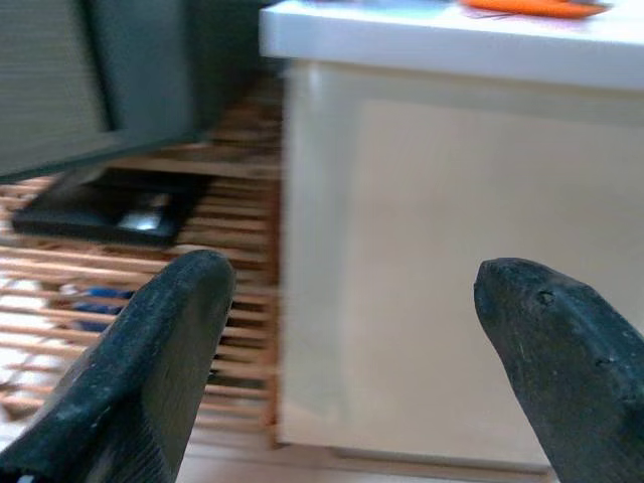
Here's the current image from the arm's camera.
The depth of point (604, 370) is 6.1 cm.
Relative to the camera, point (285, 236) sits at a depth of 47.4 cm.
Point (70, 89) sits 39.1 cm from the camera.
